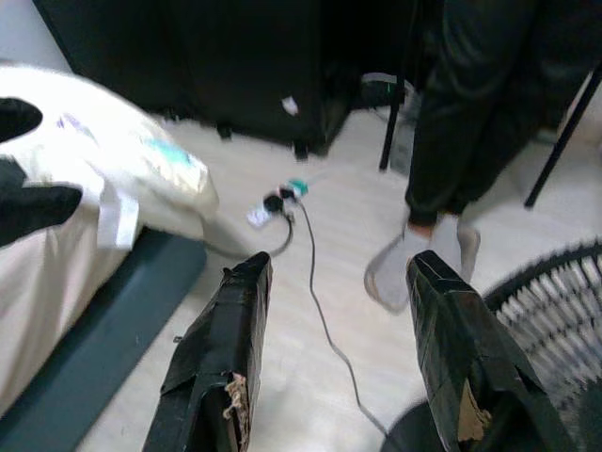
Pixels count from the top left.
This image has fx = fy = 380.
### Need depth of the surface at (151, 121) from the camera. Use millimetres. Number only.
621

### From the camera's point of view, is the surface at (137, 363) more than 2000 millimetres away? (Y/N)
N

### Between the surface at (384, 151) and the surface at (480, 266), what's closest to the camera?
surface at (480, 266)

### What depth does the camera see the surface at (391, 187) at, in millimetres? Number only.
1066

### Depth estimate for the surface at (269, 248), please. Use millimetres. Number only.
984

### How far away does the surface at (273, 347) sit from the point where this was shot, in millimetres? Number only.
829

